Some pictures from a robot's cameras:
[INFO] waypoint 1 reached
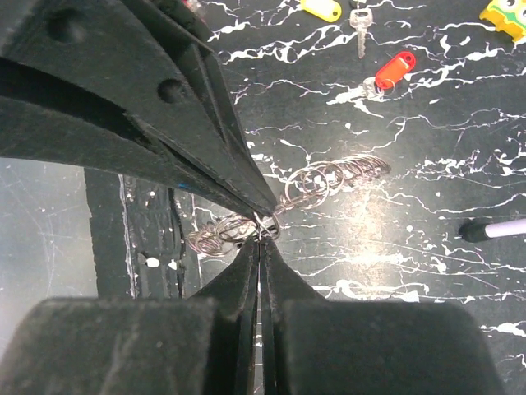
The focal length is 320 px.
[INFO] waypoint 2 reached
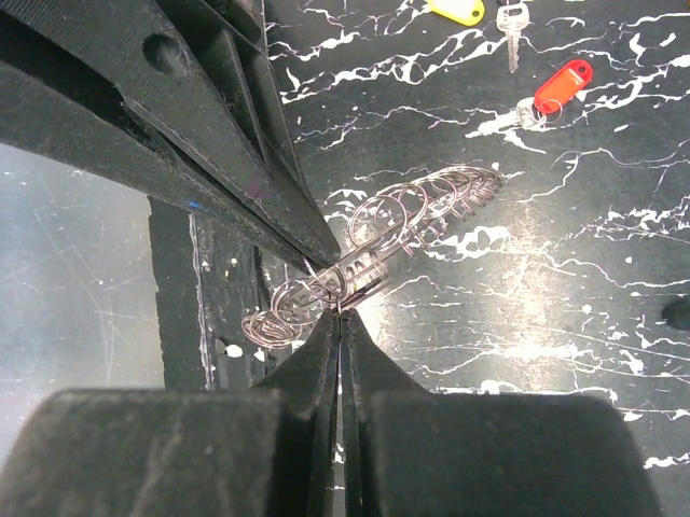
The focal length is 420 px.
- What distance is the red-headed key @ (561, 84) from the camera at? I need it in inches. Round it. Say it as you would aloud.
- thirteen inches
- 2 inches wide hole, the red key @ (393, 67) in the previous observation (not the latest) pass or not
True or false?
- true
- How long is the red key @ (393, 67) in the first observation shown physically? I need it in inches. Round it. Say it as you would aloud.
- two inches
